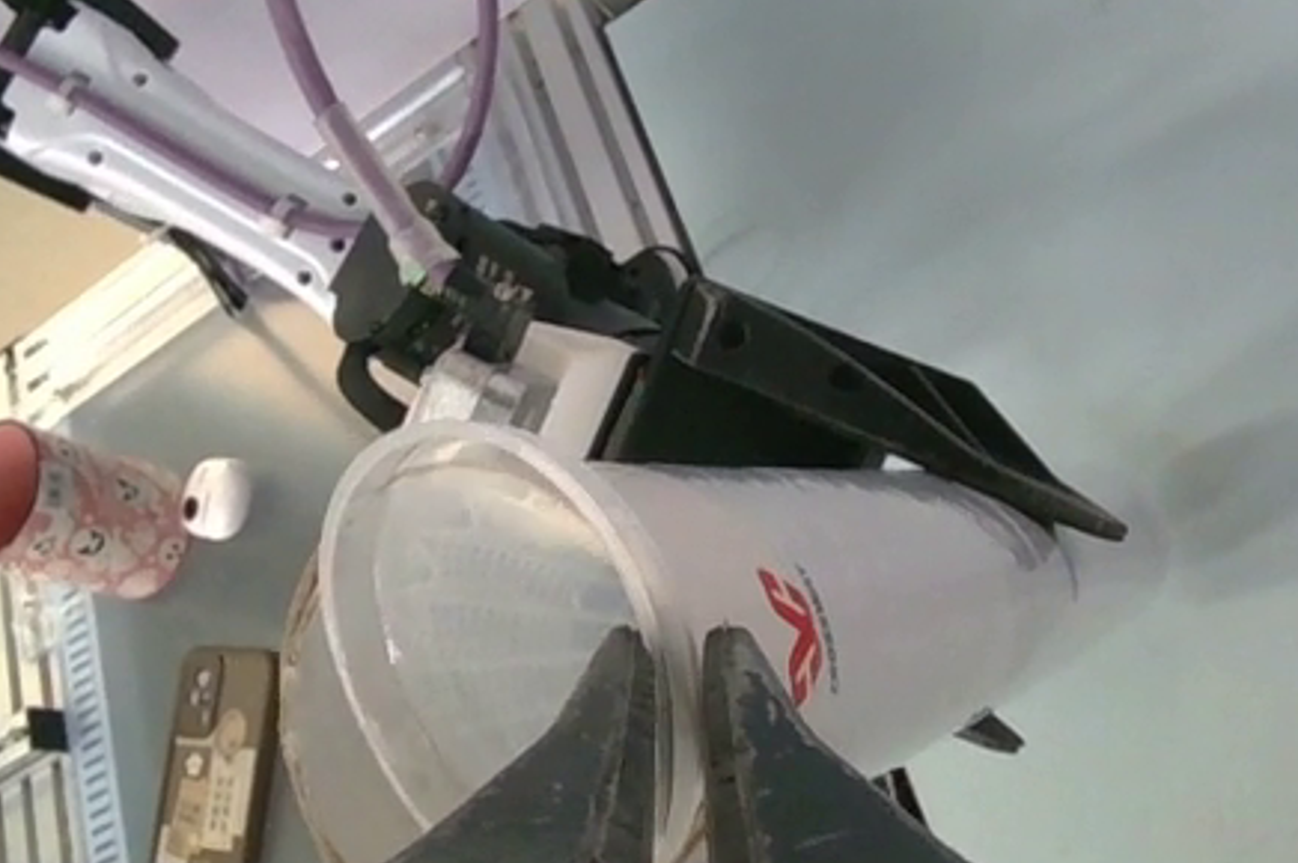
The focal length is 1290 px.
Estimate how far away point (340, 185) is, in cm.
48.6
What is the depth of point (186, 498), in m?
0.80
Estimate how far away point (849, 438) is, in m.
0.35
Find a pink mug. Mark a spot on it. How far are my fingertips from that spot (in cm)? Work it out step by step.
Where the fingertips would meet: at (680, 641), depth ≈ 14.9 cm
Pink mug: at (58, 513), depth ≈ 72.6 cm
Forward = object depth − fingertip depth = 72.6 − 14.9 = 57.7 cm
Right of the fingertips ≈ -35.7 cm
Down from the fingertips ≈ -0.3 cm
Straight-line distance = √(forward² + right² + down²) = √(57.7² + (-35.7)² + (-0.3)²) = 67.9 cm
